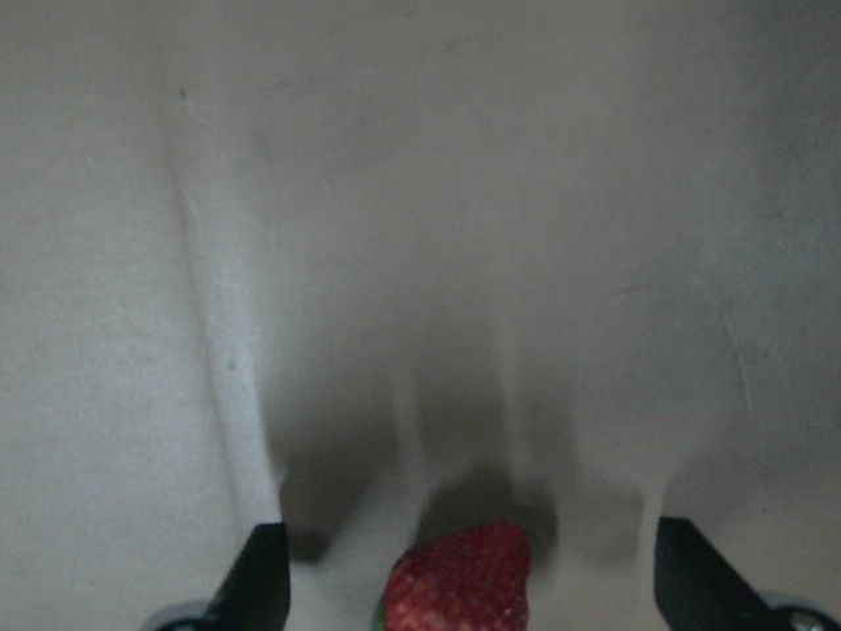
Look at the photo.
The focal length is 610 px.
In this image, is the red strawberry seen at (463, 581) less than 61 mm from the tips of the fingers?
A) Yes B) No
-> A
